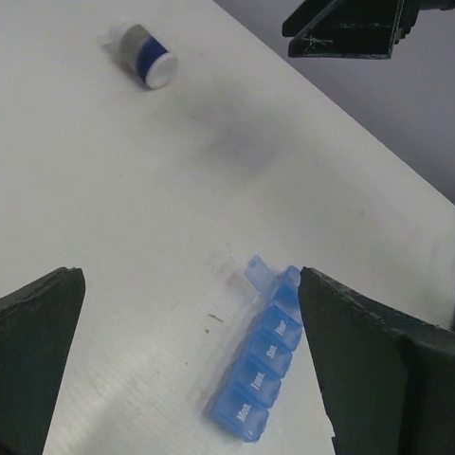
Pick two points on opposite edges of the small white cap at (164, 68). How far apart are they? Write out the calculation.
True size ≈ 4.9 cm
Endpoints: (147, 86), (175, 57)
Apparent size = √((175 − 147)² + (86 − 57)²) = 40 px
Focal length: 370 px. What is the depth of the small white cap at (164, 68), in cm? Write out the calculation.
Depth = focal length × true size / apparent size = 370 × 4.9 / 40 = 45.3 cm
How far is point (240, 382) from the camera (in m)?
0.294
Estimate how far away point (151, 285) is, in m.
0.335
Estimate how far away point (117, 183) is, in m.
0.379
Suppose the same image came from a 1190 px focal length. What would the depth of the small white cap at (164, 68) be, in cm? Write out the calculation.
Depth = focal length × true size / apparent size = 1190 × 4.9 / 40 = 145.8 cm
